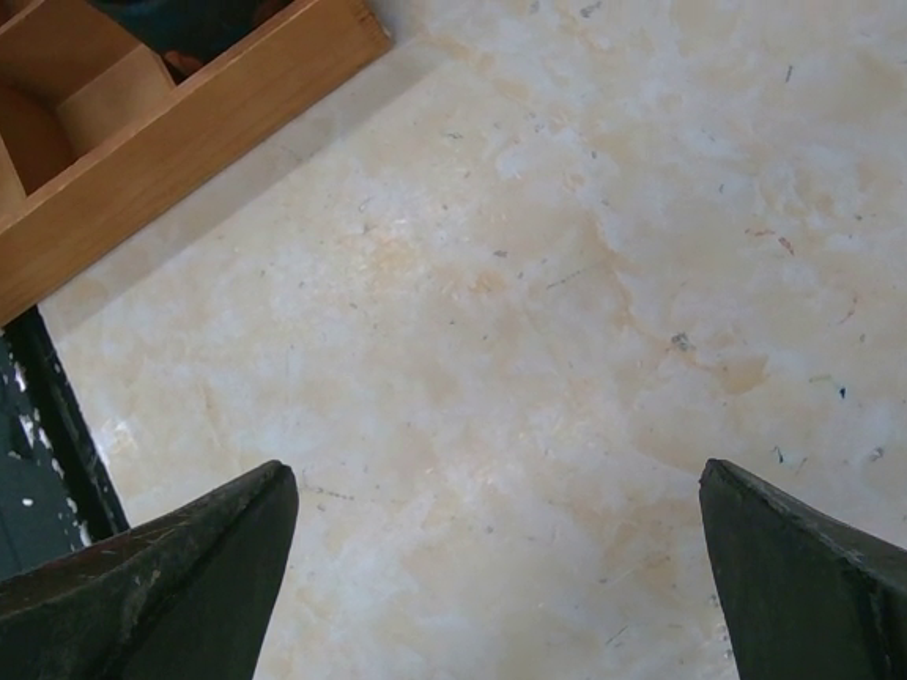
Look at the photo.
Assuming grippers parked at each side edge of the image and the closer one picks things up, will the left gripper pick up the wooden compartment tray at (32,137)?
yes

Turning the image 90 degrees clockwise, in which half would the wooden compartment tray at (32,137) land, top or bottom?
top

